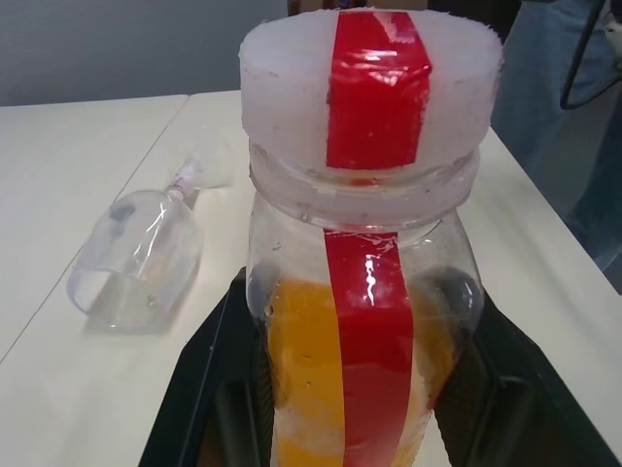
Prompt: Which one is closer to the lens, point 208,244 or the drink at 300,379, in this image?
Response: the drink at 300,379

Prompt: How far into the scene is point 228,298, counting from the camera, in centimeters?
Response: 7.3 centimeters

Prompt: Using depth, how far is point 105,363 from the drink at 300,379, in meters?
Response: 0.209 meters

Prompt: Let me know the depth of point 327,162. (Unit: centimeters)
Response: 5.6 centimeters

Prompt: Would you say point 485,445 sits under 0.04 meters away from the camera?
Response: nope

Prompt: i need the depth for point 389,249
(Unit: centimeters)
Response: 6.0 centimeters

